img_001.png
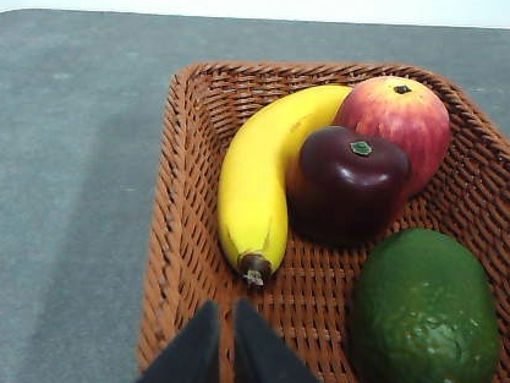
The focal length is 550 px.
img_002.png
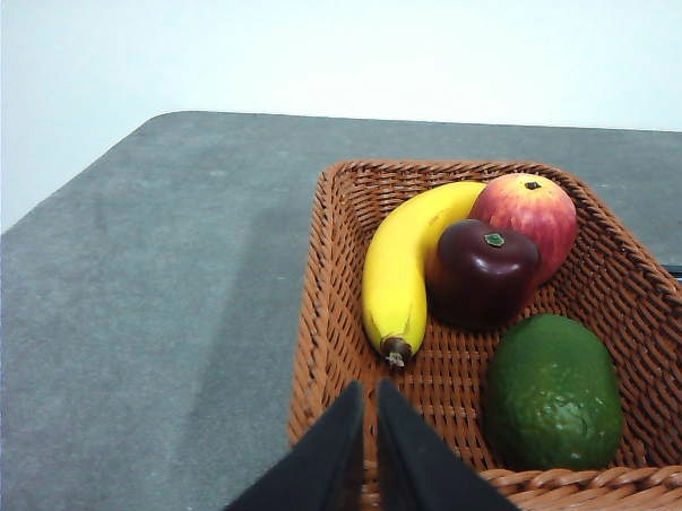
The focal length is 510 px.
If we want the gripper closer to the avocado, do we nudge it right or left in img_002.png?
right
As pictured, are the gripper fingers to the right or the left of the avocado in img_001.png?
left
